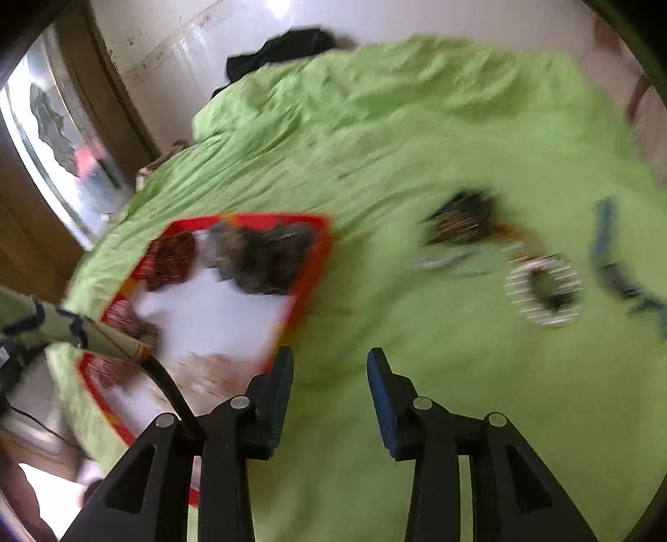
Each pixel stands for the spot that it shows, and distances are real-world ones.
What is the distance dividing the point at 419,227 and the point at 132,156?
1.255 meters

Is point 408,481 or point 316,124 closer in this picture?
point 408,481

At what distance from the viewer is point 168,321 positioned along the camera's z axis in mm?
231

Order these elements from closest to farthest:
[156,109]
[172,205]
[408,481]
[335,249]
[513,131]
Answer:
[408,481] → [335,249] → [513,131] → [172,205] → [156,109]

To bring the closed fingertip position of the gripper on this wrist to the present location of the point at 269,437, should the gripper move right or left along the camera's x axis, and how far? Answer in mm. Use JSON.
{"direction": "left", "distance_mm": 19}

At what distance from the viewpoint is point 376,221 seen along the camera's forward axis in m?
0.249

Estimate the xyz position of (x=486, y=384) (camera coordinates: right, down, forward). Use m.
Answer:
(0.102, 0.062, 0.134)

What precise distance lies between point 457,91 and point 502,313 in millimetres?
430

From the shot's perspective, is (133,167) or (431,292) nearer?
(431,292)

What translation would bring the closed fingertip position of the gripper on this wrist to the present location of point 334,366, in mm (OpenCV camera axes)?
(3, 18, 46)

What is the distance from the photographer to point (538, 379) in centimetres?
12.2

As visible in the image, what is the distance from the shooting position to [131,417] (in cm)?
16.9

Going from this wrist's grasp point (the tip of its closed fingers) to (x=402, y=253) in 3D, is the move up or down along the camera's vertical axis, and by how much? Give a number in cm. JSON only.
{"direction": "up", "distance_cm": 6.7}

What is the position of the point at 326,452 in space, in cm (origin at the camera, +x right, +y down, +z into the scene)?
(-0.1, 10.1, 13.5)

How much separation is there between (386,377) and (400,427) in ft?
0.079

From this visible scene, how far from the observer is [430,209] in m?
0.239

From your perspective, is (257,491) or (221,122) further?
(221,122)

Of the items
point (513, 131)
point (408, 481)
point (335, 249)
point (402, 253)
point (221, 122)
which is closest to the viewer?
point (408, 481)

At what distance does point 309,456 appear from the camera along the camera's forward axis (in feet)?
0.444

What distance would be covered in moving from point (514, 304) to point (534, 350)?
0.041 m

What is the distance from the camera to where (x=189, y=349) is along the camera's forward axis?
0.668 ft

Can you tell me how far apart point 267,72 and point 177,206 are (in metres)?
0.404

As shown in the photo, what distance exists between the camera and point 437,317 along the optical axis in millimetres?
177

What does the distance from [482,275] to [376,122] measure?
355mm

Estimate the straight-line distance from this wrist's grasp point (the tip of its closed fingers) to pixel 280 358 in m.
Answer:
0.033

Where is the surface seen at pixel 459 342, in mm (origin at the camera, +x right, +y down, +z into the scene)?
(91, 37, 159)

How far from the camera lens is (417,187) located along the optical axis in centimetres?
26.8
